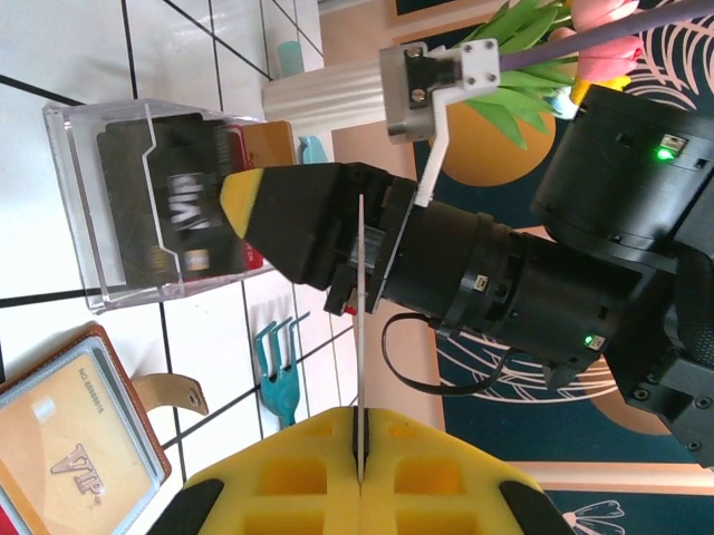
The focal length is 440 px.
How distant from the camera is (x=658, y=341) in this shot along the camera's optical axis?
0.177m

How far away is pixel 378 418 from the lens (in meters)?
0.085

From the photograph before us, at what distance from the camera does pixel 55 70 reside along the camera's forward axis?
0.222 m

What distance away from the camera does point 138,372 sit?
0.838 feet

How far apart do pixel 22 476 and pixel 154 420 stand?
87 mm

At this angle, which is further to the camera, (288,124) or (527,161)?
(527,161)

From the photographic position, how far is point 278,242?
0.204 metres

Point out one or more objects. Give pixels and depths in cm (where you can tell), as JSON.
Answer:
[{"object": "thin whitish credit card", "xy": [362, 334]}, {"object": "clear tray", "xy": [71, 224]}, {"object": "orange card", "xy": [66, 457], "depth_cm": 19.4}, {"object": "black card", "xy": [156, 190], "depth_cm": 23.9}]

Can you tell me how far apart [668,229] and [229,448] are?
30.9 cm

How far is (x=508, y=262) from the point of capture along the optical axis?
7.41 inches

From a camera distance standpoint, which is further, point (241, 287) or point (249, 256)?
point (241, 287)

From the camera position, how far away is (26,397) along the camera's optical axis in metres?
0.181

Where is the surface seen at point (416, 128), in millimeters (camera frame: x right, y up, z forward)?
(28, 64, 198)

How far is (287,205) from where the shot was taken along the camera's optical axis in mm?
201

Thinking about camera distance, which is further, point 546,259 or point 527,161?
point 527,161

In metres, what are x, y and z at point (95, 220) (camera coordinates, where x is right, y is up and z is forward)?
(-0.139, 0.027, 0.235)

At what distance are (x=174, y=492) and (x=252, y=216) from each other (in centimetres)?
18.9

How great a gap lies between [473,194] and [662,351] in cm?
51.1
